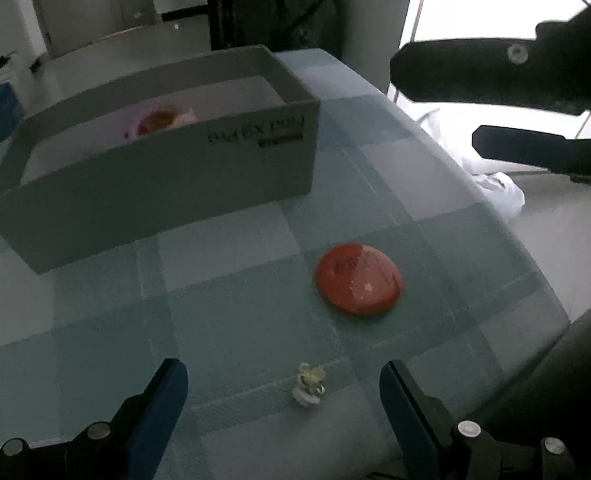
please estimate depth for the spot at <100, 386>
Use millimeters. Close to 117 mm.
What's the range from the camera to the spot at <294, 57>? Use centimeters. Around 32.9 cm.
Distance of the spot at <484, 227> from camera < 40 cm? yep
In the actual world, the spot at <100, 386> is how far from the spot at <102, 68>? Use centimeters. roughly 180.0 cm
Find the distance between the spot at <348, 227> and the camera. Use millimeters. Looks like 179 mm.
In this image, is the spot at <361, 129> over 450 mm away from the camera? nope
